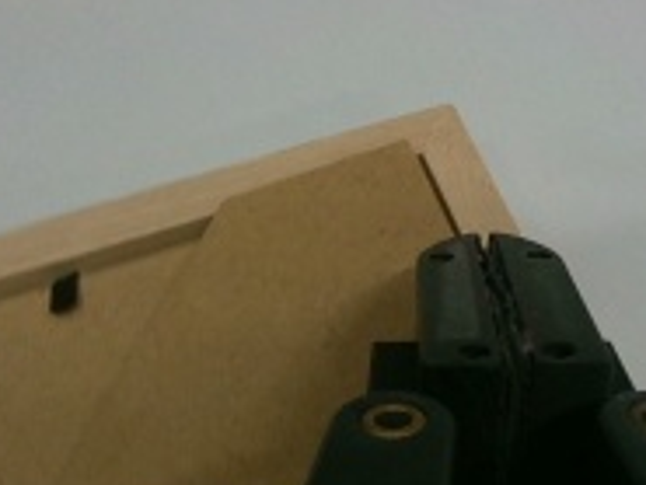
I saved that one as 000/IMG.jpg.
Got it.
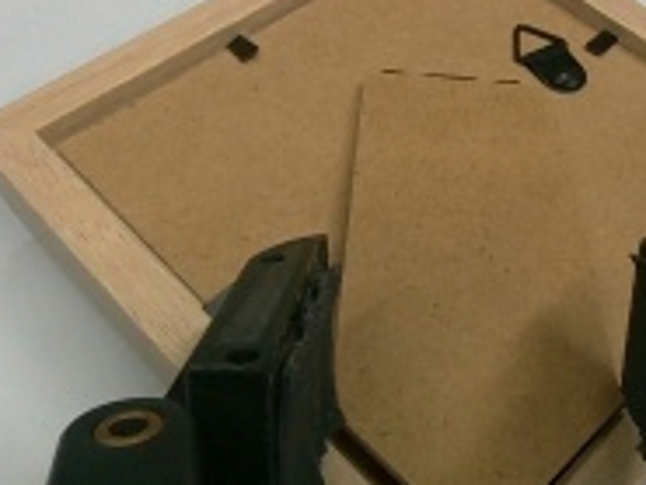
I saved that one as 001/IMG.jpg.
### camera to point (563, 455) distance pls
8.9 centimeters

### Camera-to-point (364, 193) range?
11.8 centimeters

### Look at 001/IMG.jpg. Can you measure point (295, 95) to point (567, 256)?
6.5 centimeters

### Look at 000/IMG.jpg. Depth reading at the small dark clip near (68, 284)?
14.0 centimeters

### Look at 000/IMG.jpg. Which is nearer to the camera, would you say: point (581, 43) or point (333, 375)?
point (333, 375)

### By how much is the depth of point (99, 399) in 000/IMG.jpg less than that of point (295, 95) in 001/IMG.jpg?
2.7 centimeters

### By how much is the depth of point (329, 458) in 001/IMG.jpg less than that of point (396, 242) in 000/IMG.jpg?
4.4 centimeters

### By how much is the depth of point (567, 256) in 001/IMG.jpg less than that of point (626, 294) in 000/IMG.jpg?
3.2 centimeters

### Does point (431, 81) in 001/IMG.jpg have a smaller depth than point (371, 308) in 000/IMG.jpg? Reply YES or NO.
NO

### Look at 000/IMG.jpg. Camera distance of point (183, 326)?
12.6 centimeters

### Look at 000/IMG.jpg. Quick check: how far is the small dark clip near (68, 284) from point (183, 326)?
2.6 centimeters

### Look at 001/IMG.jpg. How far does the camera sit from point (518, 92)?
14.5 centimeters

